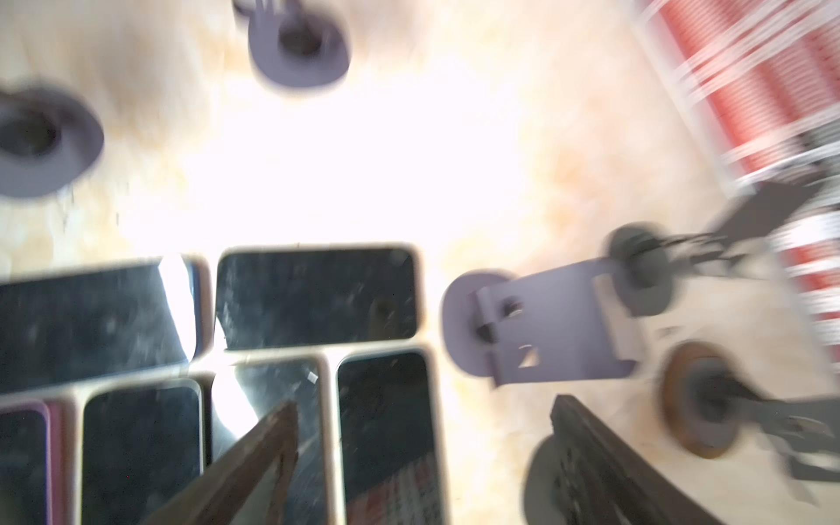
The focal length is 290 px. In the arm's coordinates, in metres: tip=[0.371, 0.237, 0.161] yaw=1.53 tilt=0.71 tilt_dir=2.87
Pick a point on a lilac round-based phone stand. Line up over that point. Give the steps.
Lilac round-based phone stand: at (295, 40)
Spot straight below the gripper: (386, 365)
Gap right in the picture ≈ -0.088 m
Gap up in the picture ≈ 0.264 m
Picture right, in the arm's axes = (cos(yaw), sin(yaw)) = (cos(1.53), sin(1.53)) = (0.041, 0.999)
Picture up, in the arm's axes = (-sin(yaw), cos(yaw)) = (-0.999, 0.041)
Move = gap right × picture right + gap up × picture up = -0.088 × (0.041, 0.999) + 0.264 × (-0.999, 0.041) = (-0.267, -0.077) m
Target = tip + move = (0.371, 0.237) + (-0.267, -0.077) = (0.104, 0.160) m
Length of the move = √((-0.267)² + (-0.077)²) = 0.278 m
Lined up before the move (within 0.02 m)? 0.278 ≥ 0.02, so no
